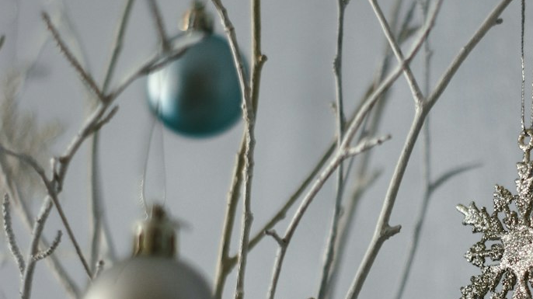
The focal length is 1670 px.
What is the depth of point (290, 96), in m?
0.995
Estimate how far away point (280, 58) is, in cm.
99.9
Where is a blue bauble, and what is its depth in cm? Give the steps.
Position in the image: (197, 88)
Edges: (176, 132), (223, 37)
Span in pixels = sqrt((223 - 176)^2 + (132 - 37)^2) = 106 px
True span: about 4.9 cm
Depth = focal length * true span / span in pixels = 1670 * 4.9 / 106 = 77.2 cm
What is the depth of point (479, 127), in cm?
91.6
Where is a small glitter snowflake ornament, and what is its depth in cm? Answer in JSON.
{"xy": [524, 248], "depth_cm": 73.2}
